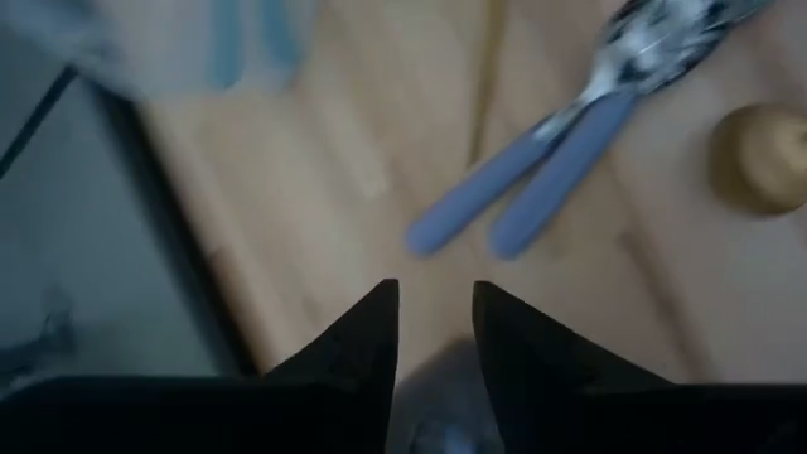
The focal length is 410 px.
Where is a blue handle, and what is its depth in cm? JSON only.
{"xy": [536, 206], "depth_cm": 17.9}
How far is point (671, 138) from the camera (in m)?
0.16
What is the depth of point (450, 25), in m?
0.19
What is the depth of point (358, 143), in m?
0.22
